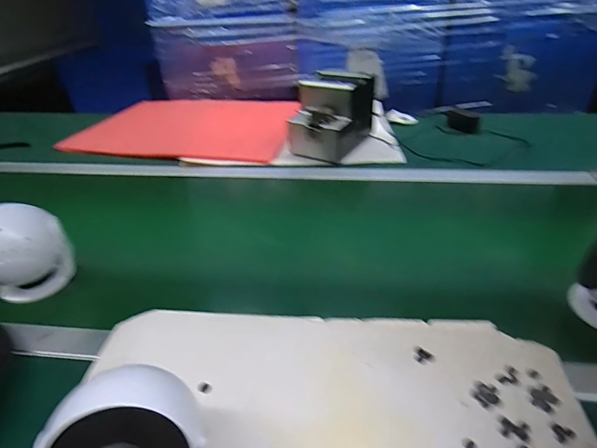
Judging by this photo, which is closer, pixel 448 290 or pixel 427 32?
pixel 427 32

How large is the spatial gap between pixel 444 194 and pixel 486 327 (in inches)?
32.26

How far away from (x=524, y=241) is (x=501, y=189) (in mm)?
167

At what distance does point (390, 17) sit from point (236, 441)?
1050mm

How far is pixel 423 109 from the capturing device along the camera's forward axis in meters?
1.170

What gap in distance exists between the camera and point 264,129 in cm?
111.0

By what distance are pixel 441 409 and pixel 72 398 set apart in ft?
1.044

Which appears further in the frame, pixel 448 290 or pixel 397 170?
pixel 448 290

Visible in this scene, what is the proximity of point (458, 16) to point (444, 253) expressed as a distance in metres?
0.662

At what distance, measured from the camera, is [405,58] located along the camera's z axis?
1.093 metres

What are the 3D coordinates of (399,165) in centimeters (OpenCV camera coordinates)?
(21.1, -12.1, 81.5)

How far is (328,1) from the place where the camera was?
1.036 m

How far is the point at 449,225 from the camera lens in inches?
47.70

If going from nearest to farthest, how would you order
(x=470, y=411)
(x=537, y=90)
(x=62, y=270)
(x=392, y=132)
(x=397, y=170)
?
(x=470, y=411), (x=62, y=270), (x=397, y=170), (x=392, y=132), (x=537, y=90)

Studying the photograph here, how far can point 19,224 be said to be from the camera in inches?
19.48

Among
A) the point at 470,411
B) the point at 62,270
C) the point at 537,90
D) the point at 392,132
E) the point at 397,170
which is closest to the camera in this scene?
the point at 470,411

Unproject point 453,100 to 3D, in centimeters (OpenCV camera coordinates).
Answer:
(45.6, -36.5, 115.6)

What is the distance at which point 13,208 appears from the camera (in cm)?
50.5

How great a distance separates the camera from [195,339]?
45.2 centimetres

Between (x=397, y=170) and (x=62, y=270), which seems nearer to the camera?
(x=62, y=270)

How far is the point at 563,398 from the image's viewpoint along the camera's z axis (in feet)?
1.225

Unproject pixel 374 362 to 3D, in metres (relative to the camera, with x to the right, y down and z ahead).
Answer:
(0.083, 0.151, 0.427)

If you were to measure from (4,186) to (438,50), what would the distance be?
131.7 centimetres
